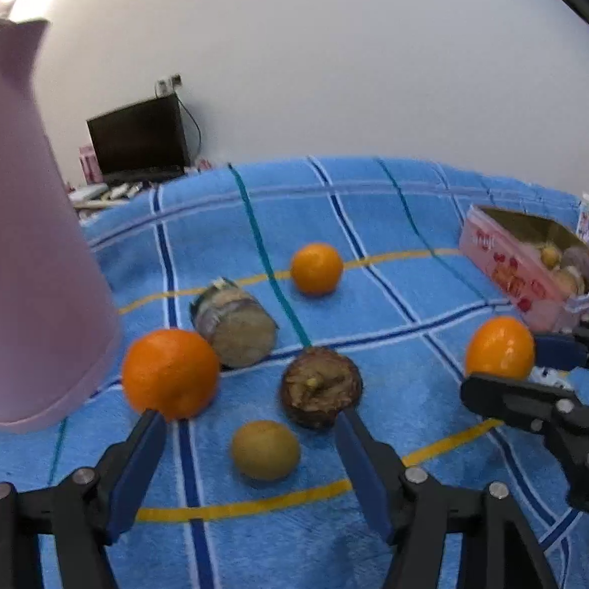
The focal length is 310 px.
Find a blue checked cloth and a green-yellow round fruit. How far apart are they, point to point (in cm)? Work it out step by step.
Blue checked cloth: at (298, 573), depth ≈ 9.3 cm
Green-yellow round fruit: at (264, 451), depth ≈ 11.6 cm
Gap across the image ≈ 5.0 cm
Depth gap = 11.6 − 9.3 = 2.3 cm
Total distance = √(gap across the image² + depth gap²) = √(5.0² + 2.3²) = 5.5 cm
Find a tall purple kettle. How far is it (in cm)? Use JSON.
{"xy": [33, 279], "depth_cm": 12.4}
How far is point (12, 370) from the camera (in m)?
0.128
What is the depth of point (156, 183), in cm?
153.7
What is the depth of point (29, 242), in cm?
11.6
